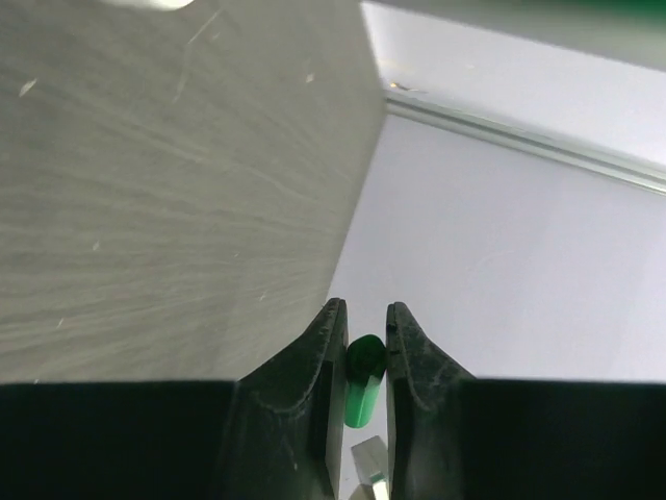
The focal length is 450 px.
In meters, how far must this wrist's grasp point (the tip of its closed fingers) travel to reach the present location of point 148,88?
0.146

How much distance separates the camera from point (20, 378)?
196mm

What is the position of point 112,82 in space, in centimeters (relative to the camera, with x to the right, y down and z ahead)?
(-9.0, -6.9, 19.2)

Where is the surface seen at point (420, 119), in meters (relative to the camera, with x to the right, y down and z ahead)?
(0.151, -0.223, 0.760)

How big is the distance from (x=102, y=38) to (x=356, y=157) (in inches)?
19.59

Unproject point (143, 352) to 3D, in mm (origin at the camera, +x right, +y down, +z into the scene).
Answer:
(-114, 62, 279)

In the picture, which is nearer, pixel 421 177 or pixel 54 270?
pixel 54 270

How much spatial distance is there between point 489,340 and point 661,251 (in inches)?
12.45

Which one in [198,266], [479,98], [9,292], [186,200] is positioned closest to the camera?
[9,292]

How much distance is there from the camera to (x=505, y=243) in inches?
29.11

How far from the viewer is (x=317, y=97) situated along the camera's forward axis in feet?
1.402

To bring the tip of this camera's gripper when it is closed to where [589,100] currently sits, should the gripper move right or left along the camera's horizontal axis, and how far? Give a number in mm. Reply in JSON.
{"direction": "right", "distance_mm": 303}

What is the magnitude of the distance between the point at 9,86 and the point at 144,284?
0.127 m

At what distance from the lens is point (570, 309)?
0.718 meters

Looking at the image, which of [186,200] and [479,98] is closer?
[186,200]

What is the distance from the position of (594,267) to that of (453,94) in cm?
36.9

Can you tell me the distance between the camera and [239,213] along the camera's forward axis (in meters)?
0.346

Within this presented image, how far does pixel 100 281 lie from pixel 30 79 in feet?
0.320

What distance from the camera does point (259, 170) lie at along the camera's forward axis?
35.4cm

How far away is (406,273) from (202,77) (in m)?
0.575

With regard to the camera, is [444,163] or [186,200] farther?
[444,163]

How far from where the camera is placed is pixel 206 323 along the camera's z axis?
351 mm

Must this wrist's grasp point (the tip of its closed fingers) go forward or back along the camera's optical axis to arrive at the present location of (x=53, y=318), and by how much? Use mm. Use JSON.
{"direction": "forward", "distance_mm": 54}

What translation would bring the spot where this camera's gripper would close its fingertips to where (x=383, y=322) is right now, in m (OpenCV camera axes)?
(0.079, 0.107, 0.630)

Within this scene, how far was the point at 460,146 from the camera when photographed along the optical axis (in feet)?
2.480

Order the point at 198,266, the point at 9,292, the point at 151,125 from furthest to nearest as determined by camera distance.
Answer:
the point at 198,266 > the point at 151,125 > the point at 9,292

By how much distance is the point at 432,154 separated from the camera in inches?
30.08
